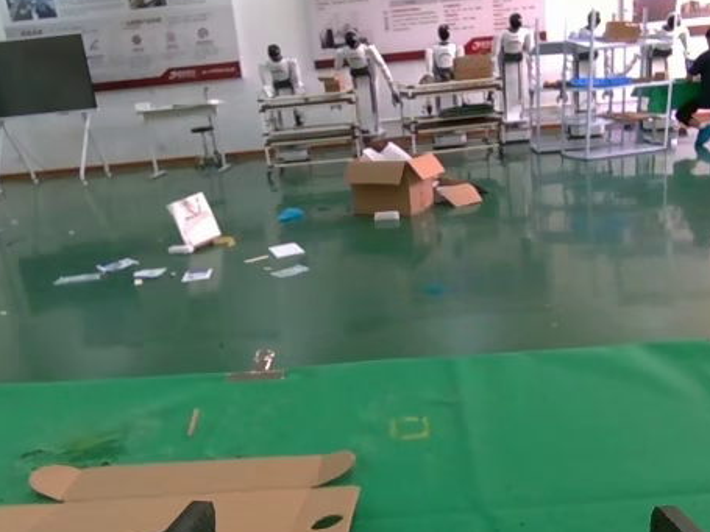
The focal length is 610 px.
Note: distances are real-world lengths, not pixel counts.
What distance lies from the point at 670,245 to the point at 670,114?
283.6 centimetres

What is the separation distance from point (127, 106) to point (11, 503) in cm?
742.0

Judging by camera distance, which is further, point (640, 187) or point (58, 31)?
point (58, 31)

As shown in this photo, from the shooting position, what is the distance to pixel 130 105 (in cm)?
730.3

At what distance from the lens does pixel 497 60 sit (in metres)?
6.958

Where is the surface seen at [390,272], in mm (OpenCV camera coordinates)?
(219, 36, 3669)

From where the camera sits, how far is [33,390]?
2.636 ft

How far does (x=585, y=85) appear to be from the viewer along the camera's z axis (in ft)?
21.093

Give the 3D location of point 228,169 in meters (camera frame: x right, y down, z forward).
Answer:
(-1.465, -1.133, 7.244)

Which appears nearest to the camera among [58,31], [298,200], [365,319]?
[365,319]

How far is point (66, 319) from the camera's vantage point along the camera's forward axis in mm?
3402

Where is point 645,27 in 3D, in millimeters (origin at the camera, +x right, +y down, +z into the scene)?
(3039, -2506, 6146)

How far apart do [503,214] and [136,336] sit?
2802mm

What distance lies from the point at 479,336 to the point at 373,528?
2.344m

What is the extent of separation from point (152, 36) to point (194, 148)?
1321mm

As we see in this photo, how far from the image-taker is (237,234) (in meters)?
4.646

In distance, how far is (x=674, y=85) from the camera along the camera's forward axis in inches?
229.03

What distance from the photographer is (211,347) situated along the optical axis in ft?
9.587

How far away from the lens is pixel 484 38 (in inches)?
274.08

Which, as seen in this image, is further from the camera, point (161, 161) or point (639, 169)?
point (161, 161)

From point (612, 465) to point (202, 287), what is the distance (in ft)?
11.009

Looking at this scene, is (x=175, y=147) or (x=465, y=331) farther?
(x=175, y=147)

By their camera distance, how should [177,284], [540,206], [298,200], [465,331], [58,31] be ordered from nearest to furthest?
[465,331]
[177,284]
[540,206]
[298,200]
[58,31]
